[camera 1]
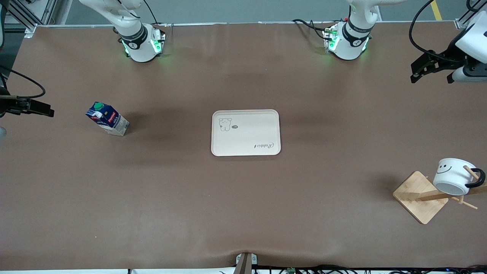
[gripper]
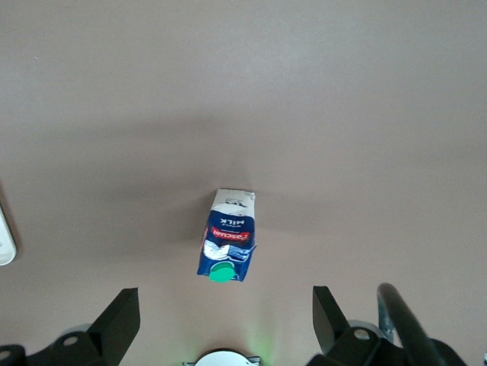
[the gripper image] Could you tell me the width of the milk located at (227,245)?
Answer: 72 millimetres
